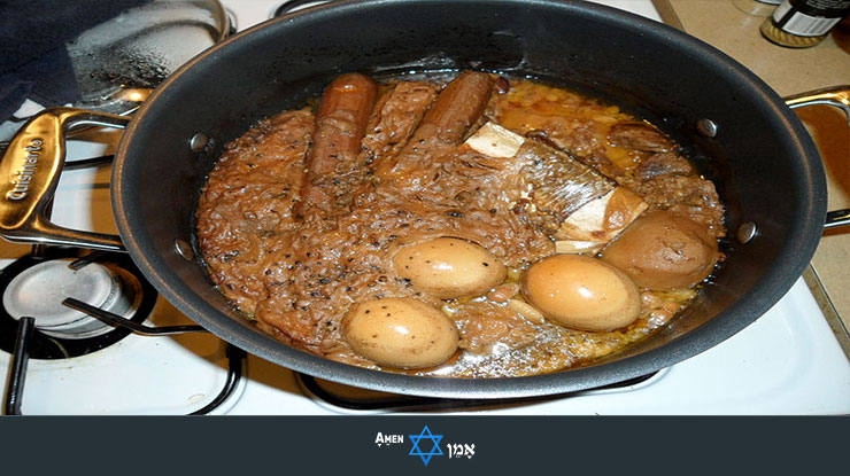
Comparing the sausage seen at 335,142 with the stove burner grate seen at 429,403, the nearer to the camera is the stove burner grate.
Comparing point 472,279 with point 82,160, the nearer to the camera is point 472,279.
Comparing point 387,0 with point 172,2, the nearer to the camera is point 387,0.
